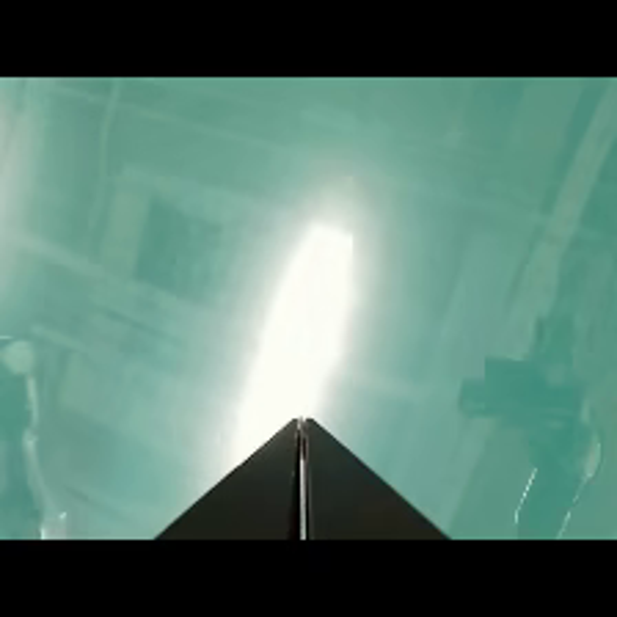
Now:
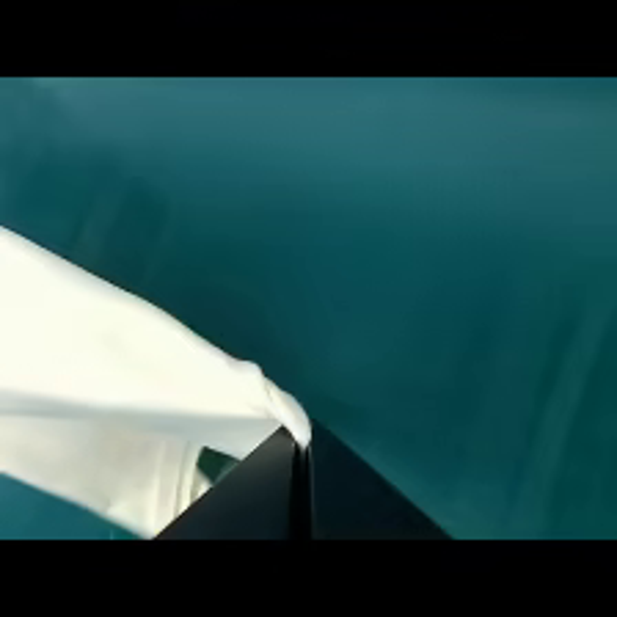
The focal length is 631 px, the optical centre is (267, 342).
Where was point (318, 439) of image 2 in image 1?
on the gripper
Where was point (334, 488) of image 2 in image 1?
on the gripper
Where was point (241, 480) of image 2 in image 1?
on the gripper
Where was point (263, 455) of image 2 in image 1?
on the gripper
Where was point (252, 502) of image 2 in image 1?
on the gripper
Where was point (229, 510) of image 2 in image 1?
on the gripper
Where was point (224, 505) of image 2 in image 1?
on the gripper
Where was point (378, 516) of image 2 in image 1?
on the gripper
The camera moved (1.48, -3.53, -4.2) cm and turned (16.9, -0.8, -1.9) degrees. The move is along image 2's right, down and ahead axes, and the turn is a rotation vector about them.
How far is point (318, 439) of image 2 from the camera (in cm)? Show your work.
Match in image 1: it moves with the camera, so can't triangulate
Depth ≈ 15.3 cm
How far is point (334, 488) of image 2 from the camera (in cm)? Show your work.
Match in image 1: it moves with the camera, so can't triangulate
Depth ≈ 12.5 cm
